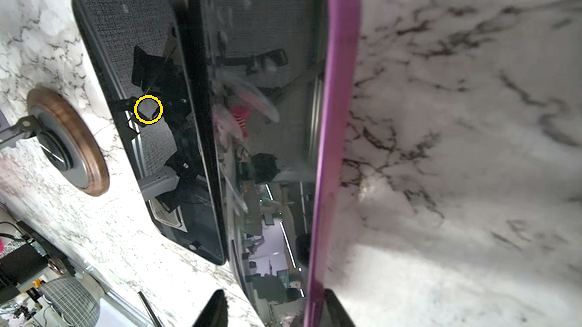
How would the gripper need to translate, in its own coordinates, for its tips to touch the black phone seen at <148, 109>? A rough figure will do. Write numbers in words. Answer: Sixty-two millimetres left / fifty-nine millimetres up / fifty-seven millimetres forward
